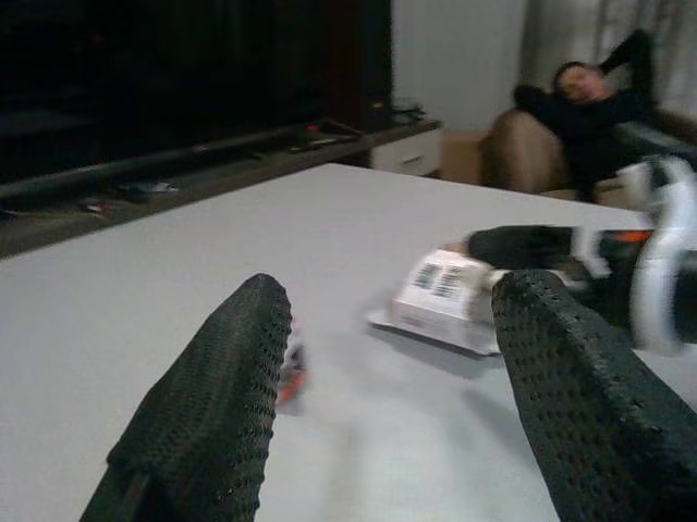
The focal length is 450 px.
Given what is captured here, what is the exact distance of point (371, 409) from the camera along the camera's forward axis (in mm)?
287

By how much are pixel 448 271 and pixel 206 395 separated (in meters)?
0.305

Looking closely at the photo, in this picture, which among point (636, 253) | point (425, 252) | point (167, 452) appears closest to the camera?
point (167, 452)

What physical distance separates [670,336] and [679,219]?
0.050m

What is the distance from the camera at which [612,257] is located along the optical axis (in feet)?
0.719

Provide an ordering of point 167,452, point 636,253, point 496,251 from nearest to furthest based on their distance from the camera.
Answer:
point 167,452 < point 636,253 < point 496,251

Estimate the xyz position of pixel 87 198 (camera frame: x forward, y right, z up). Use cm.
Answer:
(108.5, -65.1, 15.7)

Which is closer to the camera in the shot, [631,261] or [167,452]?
[167,452]

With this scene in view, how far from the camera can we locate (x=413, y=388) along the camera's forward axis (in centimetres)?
30.1

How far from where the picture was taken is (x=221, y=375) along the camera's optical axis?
0.065m

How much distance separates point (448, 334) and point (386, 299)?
0.307ft

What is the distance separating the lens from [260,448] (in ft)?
0.251

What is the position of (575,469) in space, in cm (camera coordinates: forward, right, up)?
(6.8, 3.4, -3.2)

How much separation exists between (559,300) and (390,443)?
207 millimetres

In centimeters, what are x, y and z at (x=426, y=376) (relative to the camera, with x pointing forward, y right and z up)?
(31.2, 5.1, -8.1)

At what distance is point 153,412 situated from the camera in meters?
0.061

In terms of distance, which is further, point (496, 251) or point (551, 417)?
point (496, 251)

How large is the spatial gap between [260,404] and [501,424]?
9.11 inches

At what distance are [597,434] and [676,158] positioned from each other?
0.198 metres

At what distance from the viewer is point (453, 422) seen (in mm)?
272

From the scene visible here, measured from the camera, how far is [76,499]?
239 mm

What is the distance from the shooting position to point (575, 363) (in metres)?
0.067

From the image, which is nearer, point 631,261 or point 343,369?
point 631,261
